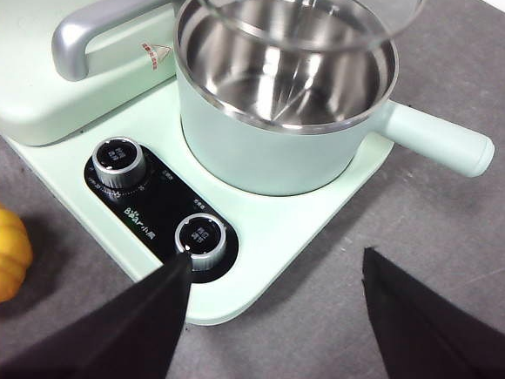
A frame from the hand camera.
Between the knob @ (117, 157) and the yellow pumpkin, the object the gripper's fingertips would have to travel a shorter distance to reach is the knob.
The translation of the yellow pumpkin @ (11, 250) that puts it where the lid @ (348, 4) is, in camera coordinates, is 23 centimeters to the right, 18 centimeters up and 3 centimeters forward.
